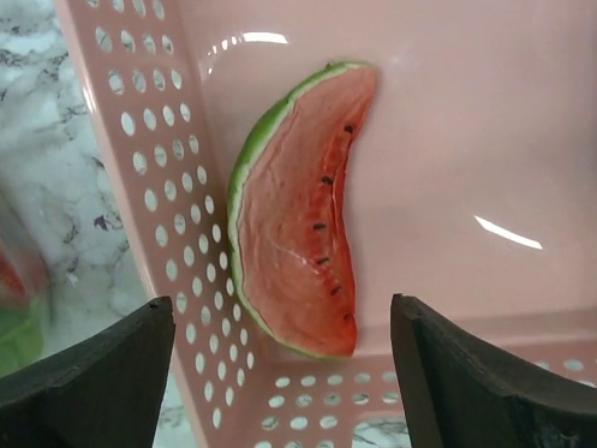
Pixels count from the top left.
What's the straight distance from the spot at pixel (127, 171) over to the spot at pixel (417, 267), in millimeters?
148mm
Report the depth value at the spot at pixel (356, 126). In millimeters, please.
219mm
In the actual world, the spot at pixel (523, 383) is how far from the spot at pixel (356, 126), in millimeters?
160mm
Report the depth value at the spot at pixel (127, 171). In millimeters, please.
175mm
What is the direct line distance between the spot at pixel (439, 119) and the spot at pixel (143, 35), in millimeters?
134mm
